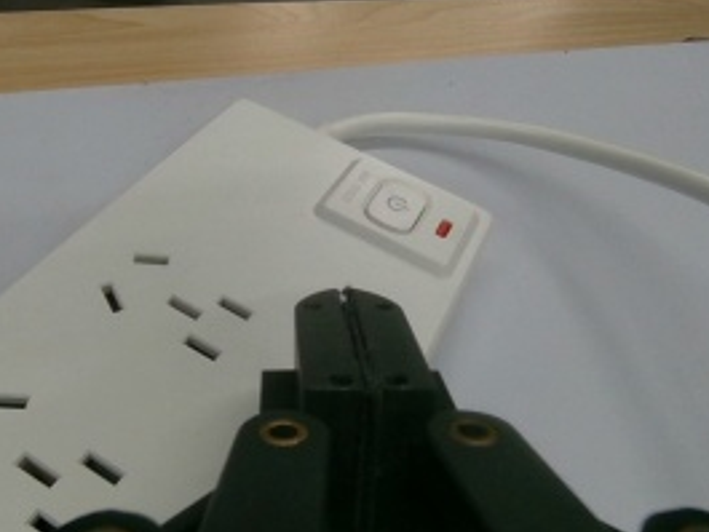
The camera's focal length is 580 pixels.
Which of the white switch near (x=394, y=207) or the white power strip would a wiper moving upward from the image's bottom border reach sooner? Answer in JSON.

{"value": "the white power strip"}

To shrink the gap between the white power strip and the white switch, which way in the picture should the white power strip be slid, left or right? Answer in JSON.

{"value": "right"}

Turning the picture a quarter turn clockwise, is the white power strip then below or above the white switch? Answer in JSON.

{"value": "above"}

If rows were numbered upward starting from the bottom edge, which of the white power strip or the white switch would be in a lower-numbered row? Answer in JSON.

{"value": "the white power strip"}

